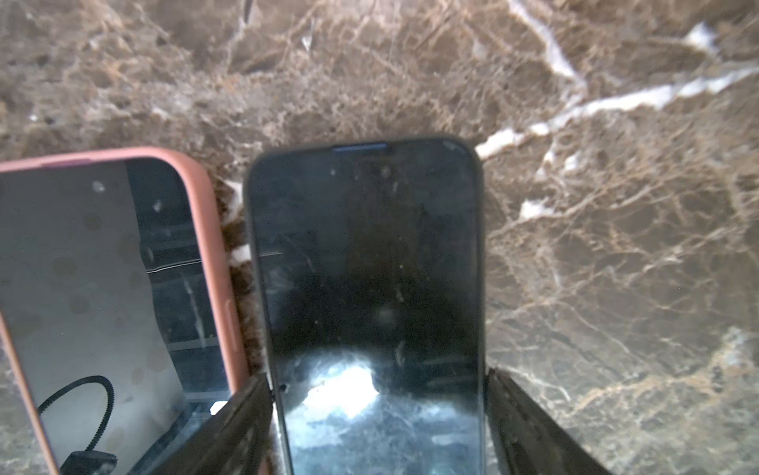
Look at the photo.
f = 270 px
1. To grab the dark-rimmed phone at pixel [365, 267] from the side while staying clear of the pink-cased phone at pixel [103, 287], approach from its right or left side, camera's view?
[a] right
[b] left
a
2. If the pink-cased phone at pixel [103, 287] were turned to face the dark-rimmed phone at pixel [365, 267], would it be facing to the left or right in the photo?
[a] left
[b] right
b
